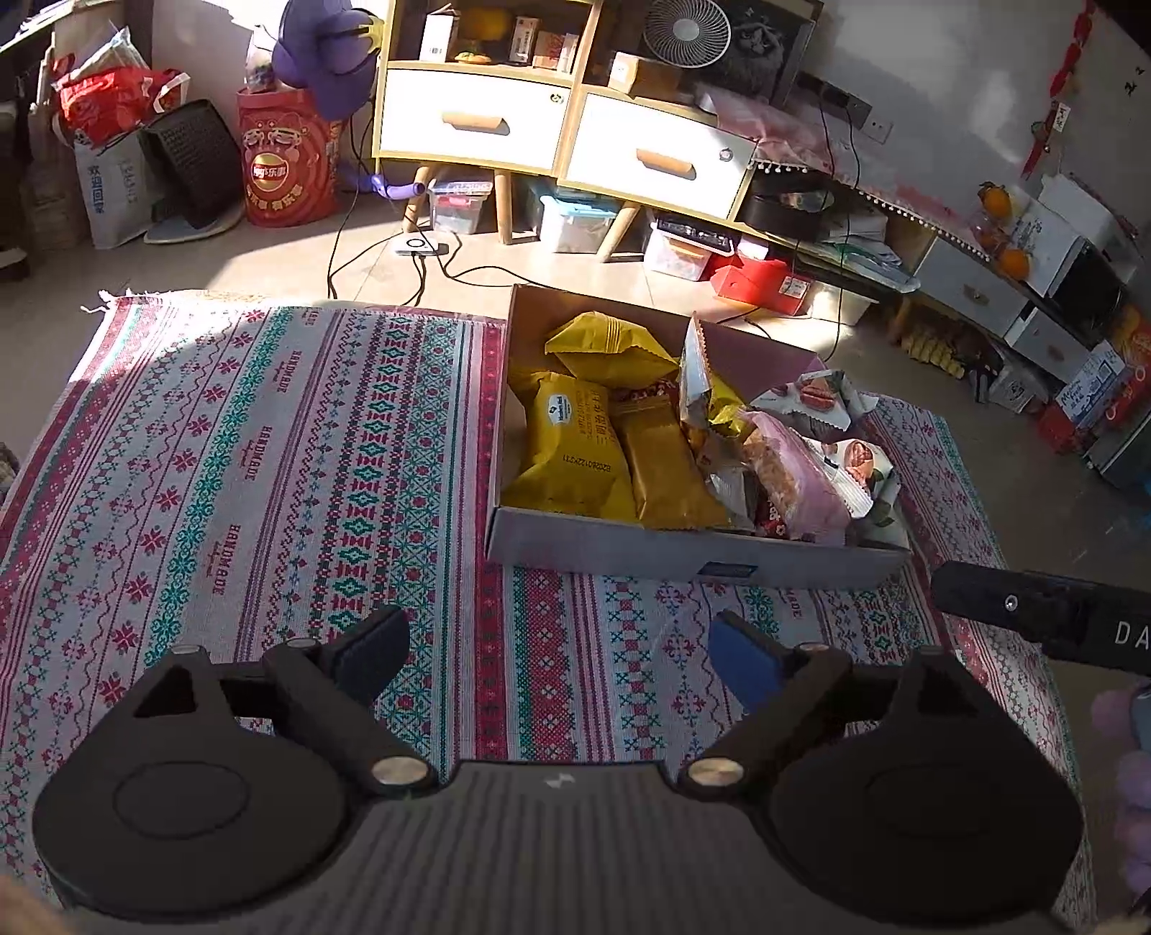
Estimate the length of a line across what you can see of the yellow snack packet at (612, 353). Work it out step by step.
Real span ≈ 4.0 cm
Edge pixels: (602, 385), (623, 320)
Apparent span = √((623 - 602)² + (385 - 320)²) = 68 px
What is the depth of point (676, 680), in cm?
24.4
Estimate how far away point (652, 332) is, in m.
0.38
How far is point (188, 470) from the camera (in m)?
0.25
